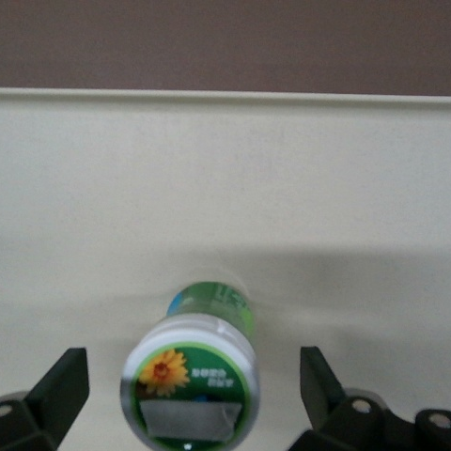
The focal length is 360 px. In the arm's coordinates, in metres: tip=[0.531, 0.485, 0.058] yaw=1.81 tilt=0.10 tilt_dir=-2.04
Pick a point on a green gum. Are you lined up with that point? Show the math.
Green gum: at (191, 381)
Going straight down, the gripper lands at: (195, 350)
Gap right in the image ≈ 0.001 m
Gap up in the image ≈ -0.004 m
Image right, in the arm's axes = (cos(yaw), sin(yaw)) = (cos(1.81), sin(1.81)) = (-0.237, 0.972)
Image up, in the arm's axes = (-sin(yaw), cos(yaw)) = (-0.972, -0.237)
Move = gap right * image right + gap up * image up = 0.001 * (-0.237, 0.972) + (-0.004) * (-0.972, -0.237) = (0.004, 0.002) m
Goal = tip + move = (0.531, 0.485) + (0.004, 0.002) = (0.535, 0.487) m
Length of the move = sqrt(0.004^2 + 0.002^2) = 0.004 m
Lined up (within 0.02 m)? 0.004 < 0.02, so yes
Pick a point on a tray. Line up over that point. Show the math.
Tray: at (8, 188)
Going straight down, the gripper lands at: (195, 350)
Gap right in the image ≈ -0.124 m
Gap up in the image ≈ 0.074 m
Image right, in the arm's axes = (cos(yaw), sin(yaw)) = (cos(1.81), sin(1.81)) = (-0.237, 0.972)
Image up, in the arm's axes = (-sin(yaw), cos(yaw)) = (-0.972, -0.237)
Move = gap right * image right + gap up * image up = -0.124 * (-0.237, 0.972) + 0.074 * (-0.972, -0.237) = (-0.043, -0.138) m
Goal = tip + move = (0.531, 0.485) + (-0.043, -0.138) = (0.488, 0.347) m
Length of the move = sqrt((-0.043)^2 + (-0.138)^2) = 0.145 m
Lined up before the move (within 0.02 m)? 0.145 >= 0.02, so no
